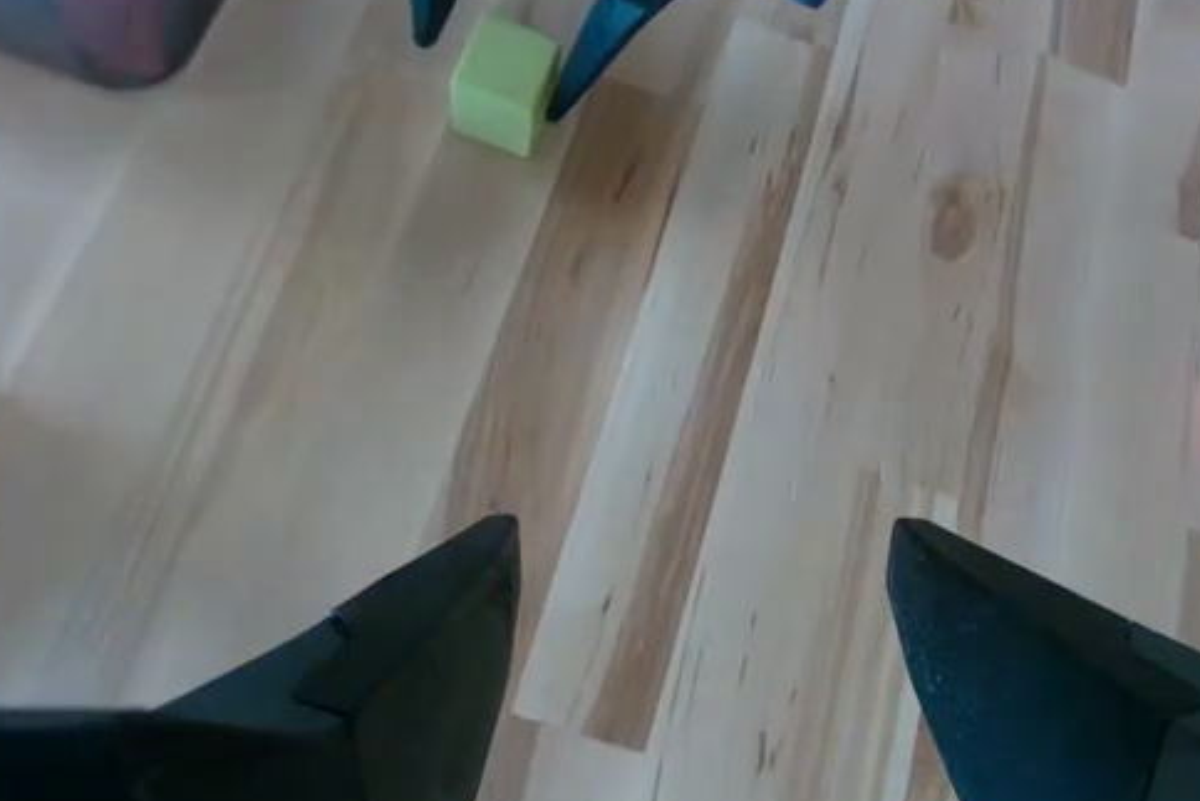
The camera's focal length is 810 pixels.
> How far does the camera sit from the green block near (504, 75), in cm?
27
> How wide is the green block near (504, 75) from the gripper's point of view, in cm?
3
